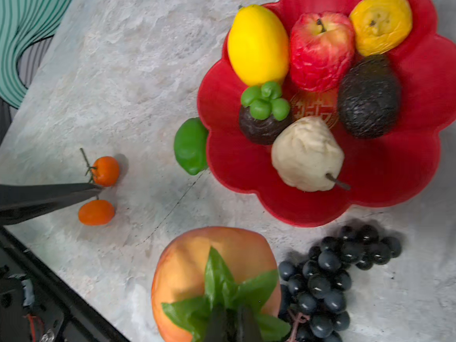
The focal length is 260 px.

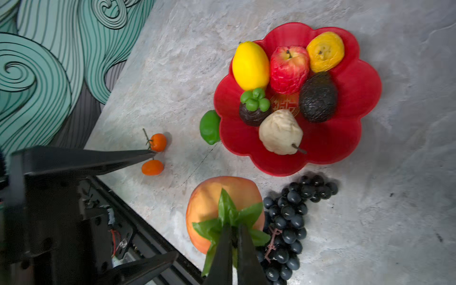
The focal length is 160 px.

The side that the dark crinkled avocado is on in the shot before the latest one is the right.
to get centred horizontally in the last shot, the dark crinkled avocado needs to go left.
